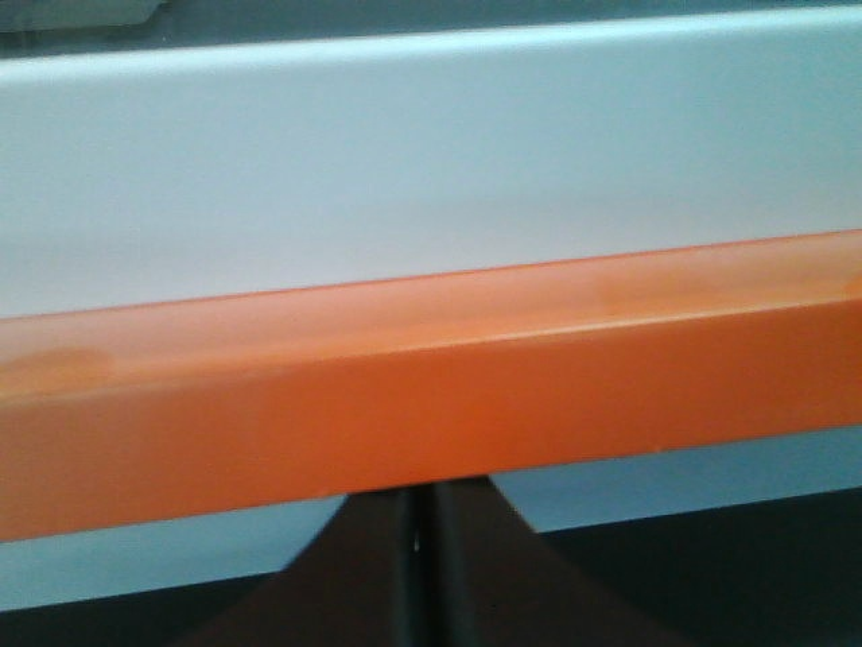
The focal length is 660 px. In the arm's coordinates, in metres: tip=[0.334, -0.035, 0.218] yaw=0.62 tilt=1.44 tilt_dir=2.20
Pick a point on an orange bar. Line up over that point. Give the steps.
Orange bar: pixel (431, 405)
Going straight down, the gripper lands at: (417, 459)
Error right in the picture ≈ 0.003 m
Error up in the picture ≈ -0.022 m (measured in the arm's xy plane; from this camera angle, the point appears above the landing spot)
Picture right, in the arm's axes = (cos(yaw), sin(yaw)) = (cos(0.62), sin(0.62)) = (0.814, 0.581)
Picture up, in the arm's axes = (-sin(yaw), cos(yaw)) = (-0.581, 0.814)
Move = error right × picture right + error up × picture up = 0.003 × (0.814, 0.581) + (-0.022) × (-0.581, 0.814) = (0.015, -0.016) m
Goal = tip + move = (0.334, -0.035) + (0.015, -0.016) = (0.349, -0.051) m
Distance to move = √(0.015² + (-0.016)²) = 0.022 m
Already lined up (within 0.02 m)? 0.022 ≥ 0.02, so no
